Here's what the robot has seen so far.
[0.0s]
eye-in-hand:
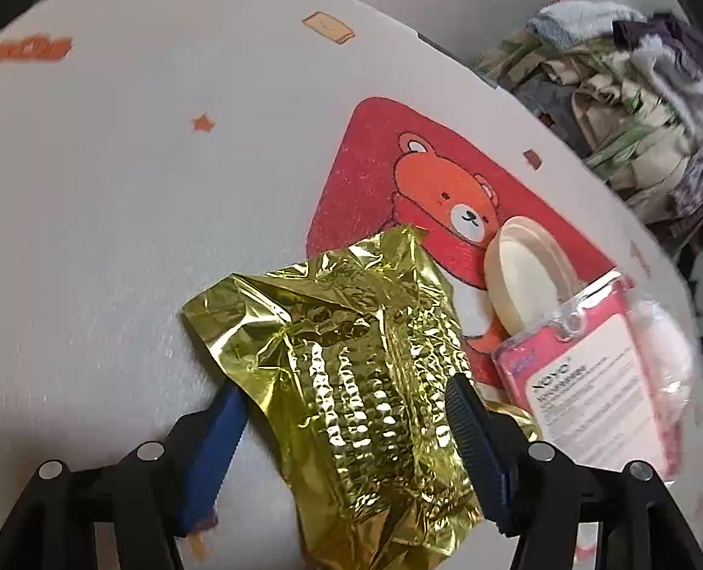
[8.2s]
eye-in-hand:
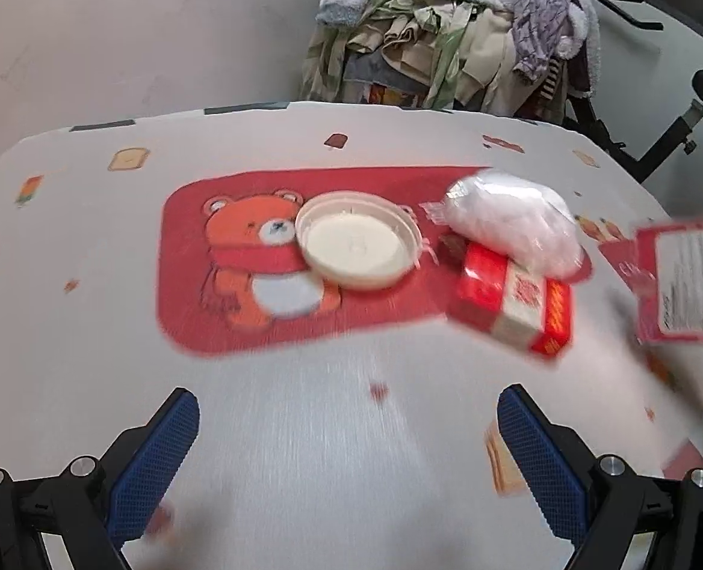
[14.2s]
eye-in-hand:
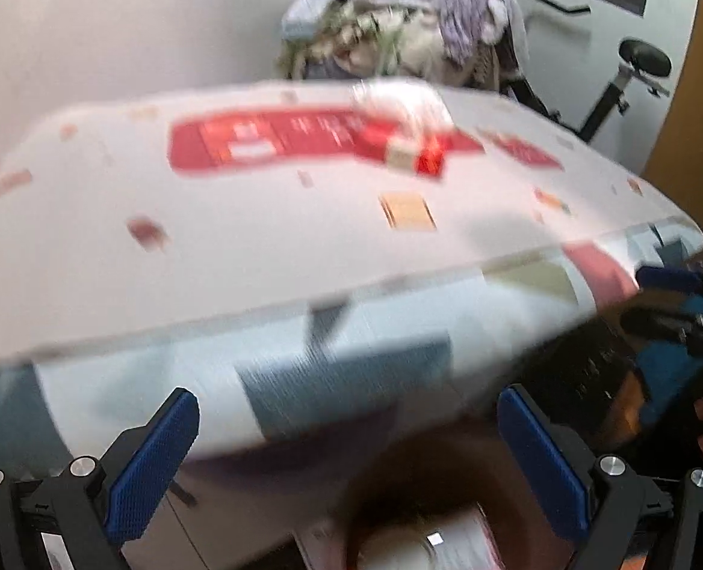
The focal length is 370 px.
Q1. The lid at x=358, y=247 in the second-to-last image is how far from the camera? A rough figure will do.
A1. 26 centimetres

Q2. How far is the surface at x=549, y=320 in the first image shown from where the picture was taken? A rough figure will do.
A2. 18 centimetres

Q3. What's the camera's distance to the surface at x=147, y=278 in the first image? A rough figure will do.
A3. 12 centimetres

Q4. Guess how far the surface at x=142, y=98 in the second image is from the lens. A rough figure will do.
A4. 81 centimetres

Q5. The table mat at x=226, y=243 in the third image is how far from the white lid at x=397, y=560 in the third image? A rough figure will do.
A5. 39 centimetres

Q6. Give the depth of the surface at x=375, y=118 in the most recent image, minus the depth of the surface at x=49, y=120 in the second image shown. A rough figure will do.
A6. -30 centimetres

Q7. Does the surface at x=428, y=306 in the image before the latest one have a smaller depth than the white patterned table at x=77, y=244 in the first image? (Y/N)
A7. N

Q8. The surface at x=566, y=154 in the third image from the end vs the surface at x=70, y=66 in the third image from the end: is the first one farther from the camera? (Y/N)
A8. Y

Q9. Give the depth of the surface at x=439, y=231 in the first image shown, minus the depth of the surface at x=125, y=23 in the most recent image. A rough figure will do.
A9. -53 centimetres

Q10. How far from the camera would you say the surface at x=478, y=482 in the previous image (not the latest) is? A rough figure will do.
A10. 17 centimetres

